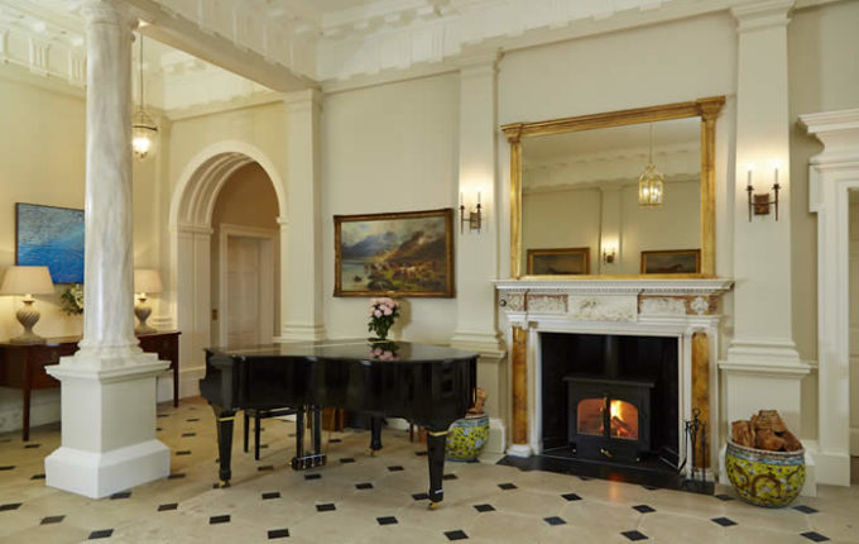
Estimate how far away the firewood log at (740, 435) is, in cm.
402.0
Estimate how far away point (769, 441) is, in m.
3.879
